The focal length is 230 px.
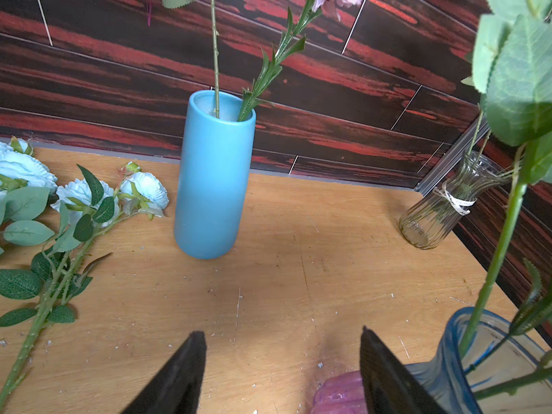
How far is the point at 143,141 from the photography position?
46.0 cm

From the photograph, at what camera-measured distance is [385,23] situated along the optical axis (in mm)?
418

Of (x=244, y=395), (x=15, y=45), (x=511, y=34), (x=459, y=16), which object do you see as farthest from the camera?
(x=459, y=16)

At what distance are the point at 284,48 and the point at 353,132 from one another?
0.368 metres

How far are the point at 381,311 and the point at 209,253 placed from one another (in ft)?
1.011

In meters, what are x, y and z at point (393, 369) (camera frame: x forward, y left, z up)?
(0.071, -0.036, -0.047)

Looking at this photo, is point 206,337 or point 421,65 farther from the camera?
point 421,65

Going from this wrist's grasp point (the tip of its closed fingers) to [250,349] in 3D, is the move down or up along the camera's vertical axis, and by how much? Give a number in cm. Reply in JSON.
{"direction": "down", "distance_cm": 12.1}

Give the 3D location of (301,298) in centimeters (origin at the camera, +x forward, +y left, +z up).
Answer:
(36.9, -4.0, -13.7)

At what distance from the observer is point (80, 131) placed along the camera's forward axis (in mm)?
422

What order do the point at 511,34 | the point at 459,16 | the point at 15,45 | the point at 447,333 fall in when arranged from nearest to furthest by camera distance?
the point at 511,34, the point at 447,333, the point at 15,45, the point at 459,16

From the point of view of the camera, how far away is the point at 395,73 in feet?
1.603

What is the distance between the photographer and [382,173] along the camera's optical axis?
69.7cm

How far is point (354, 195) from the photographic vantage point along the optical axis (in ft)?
2.039

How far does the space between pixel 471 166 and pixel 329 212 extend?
281 millimetres

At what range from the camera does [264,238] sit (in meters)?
0.426

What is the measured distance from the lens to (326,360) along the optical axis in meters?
0.319

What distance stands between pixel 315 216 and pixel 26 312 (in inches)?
17.62

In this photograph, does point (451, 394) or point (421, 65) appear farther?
point (421, 65)

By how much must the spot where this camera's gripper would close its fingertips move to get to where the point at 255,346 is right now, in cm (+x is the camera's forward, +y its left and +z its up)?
(20.8, 2.7, -12.0)

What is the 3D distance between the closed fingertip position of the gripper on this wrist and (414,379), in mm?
48

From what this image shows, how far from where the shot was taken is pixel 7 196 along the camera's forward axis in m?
0.282

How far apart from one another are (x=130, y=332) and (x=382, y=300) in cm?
39.3

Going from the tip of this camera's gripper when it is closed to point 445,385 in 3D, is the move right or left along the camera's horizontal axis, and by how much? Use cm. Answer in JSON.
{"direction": "right", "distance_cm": 9.8}

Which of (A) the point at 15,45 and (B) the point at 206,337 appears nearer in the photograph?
(B) the point at 206,337

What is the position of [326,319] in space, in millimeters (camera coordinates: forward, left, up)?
(359, -79, -165)

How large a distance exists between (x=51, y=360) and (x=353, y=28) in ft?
1.957
